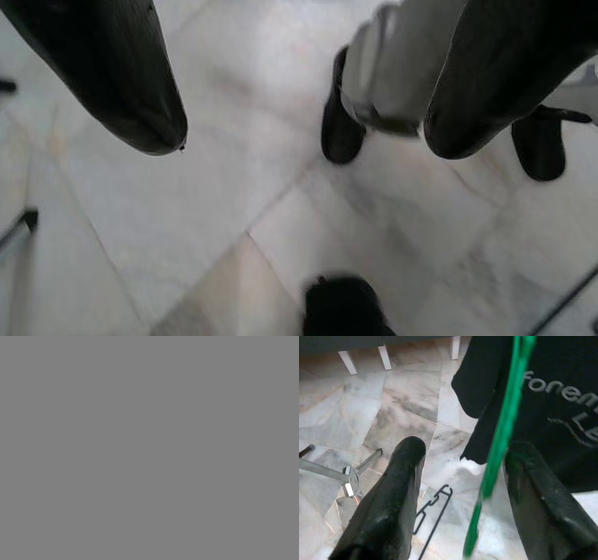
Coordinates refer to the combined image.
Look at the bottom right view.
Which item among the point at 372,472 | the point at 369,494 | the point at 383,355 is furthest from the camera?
the point at 383,355

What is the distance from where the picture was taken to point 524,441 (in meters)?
0.09

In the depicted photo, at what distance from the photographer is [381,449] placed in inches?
33.64

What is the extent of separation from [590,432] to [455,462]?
0.56 metres

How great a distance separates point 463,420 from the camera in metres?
0.94

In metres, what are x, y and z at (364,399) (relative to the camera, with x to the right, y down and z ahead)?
(-0.432, -0.259, 0.964)

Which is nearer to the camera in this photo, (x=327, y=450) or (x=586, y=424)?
(x=586, y=424)

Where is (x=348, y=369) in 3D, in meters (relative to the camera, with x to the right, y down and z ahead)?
(-0.526, -0.424, 0.984)

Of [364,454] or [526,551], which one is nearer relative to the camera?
[526,551]

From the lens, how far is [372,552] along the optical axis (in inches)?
2.37

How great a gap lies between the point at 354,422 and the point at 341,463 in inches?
8.24

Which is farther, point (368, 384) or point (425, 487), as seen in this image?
point (368, 384)

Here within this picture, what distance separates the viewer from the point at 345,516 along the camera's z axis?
73.3 centimetres

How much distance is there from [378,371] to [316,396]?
34.6cm

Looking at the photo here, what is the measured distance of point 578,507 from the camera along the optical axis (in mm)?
62

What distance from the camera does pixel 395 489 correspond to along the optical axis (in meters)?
0.06

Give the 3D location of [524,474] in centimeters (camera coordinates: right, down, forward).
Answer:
(3.1, 1.0, 7.5)

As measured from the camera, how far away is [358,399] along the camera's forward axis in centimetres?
96.4

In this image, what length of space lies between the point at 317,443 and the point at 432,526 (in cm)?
64.5

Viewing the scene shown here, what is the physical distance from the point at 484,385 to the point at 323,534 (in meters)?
0.78

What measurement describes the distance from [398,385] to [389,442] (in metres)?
0.35

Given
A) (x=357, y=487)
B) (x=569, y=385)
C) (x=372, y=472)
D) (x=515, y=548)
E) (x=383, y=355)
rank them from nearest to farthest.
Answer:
(x=569, y=385) < (x=357, y=487) < (x=515, y=548) < (x=372, y=472) < (x=383, y=355)

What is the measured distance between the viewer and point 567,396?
298mm
